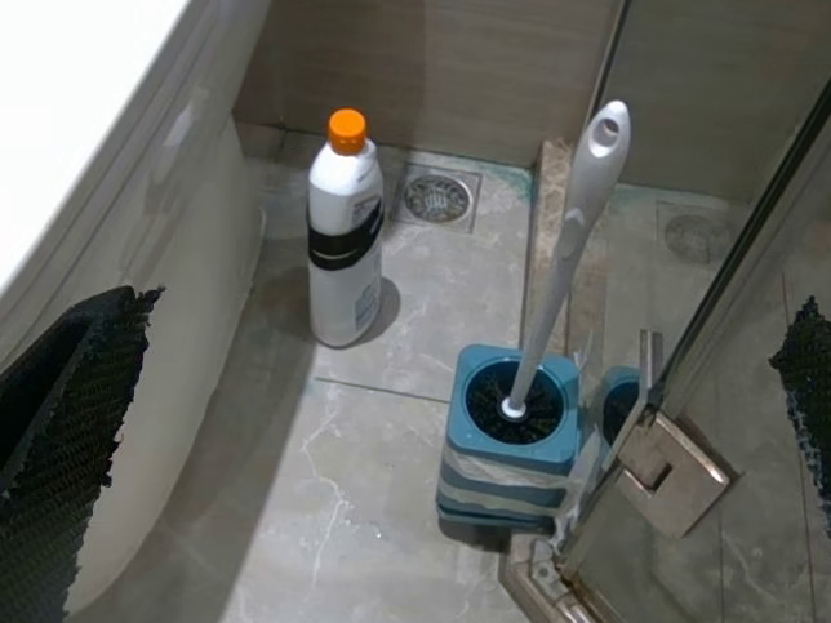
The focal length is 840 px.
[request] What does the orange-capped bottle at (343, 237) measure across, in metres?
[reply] 0.070 m
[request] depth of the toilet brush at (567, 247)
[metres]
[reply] 0.486 m
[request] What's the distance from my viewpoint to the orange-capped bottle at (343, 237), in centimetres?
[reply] 74.8 cm
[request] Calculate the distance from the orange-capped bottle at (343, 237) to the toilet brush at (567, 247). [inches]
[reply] 11.9 in
